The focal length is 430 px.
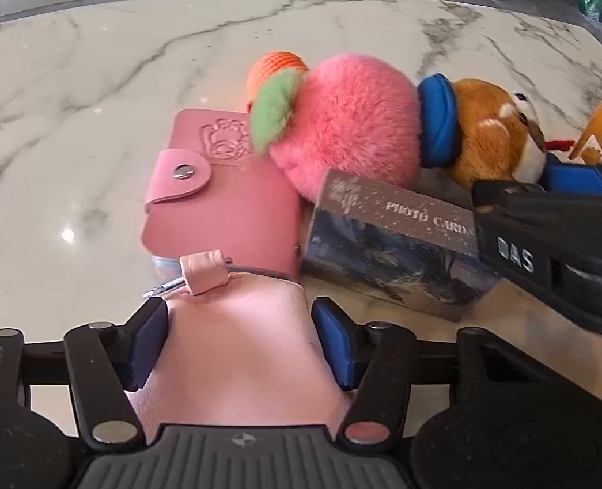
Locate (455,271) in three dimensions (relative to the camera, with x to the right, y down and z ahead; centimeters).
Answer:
(6.4, 1.2, 17.0)

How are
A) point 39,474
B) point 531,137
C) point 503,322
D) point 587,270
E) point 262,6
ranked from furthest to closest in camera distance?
point 262,6 → point 503,322 → point 531,137 → point 587,270 → point 39,474

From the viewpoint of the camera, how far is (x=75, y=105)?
0.256m

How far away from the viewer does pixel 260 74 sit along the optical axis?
0.791 ft

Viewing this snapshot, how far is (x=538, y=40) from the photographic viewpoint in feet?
1.327

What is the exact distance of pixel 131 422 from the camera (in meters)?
0.064

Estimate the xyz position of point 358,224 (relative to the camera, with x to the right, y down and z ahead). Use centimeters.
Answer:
(2.2, -0.7, 16.6)

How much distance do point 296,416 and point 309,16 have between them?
0.349 meters

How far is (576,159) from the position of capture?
0.252m

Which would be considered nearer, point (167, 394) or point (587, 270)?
point (587, 270)

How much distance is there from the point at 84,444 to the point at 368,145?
0.164 meters

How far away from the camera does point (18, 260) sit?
19.0 cm

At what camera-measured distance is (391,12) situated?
37.7 cm

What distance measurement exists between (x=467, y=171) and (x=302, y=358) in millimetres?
126

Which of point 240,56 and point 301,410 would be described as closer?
point 301,410

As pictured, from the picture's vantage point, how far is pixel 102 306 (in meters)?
0.186

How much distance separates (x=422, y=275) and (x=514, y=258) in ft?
0.216

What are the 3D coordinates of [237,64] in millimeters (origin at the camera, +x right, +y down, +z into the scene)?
(-45, -133, 297)

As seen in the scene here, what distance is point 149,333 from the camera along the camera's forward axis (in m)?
0.113

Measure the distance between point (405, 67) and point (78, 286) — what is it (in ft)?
0.945

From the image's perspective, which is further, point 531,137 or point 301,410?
point 531,137

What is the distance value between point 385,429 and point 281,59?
0.226m

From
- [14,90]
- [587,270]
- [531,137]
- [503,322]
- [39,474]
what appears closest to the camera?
[39,474]
